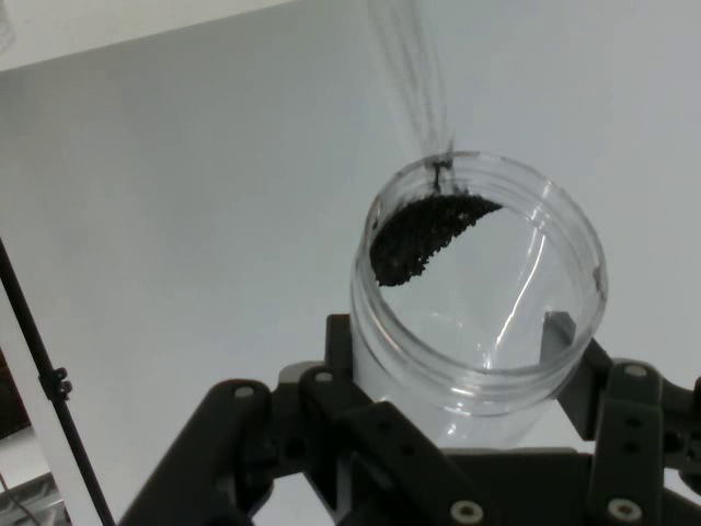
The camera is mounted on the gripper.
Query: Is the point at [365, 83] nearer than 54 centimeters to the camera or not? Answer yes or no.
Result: no
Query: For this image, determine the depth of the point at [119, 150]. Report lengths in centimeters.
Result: The camera is 103.5 centimeters from the point at [119, 150].
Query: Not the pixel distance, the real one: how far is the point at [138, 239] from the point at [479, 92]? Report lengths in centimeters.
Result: Straight line: 57.1 centimeters.
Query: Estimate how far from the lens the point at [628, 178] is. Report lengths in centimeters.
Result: Close to 89.3 centimeters.
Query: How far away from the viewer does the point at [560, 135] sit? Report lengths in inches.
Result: The camera is 35.7 inches from the point at [560, 135].
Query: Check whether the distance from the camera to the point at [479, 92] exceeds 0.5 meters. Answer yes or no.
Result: yes
